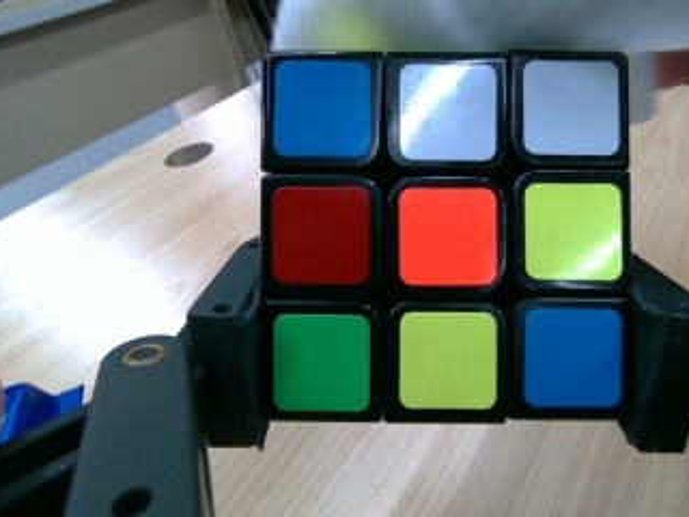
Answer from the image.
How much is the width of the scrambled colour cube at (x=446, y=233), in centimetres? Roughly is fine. Maybe 6 centimetres.
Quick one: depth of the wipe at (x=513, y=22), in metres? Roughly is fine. 0.08 metres from the camera.
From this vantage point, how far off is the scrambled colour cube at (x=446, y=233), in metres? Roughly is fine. 0.08 metres from the camera.
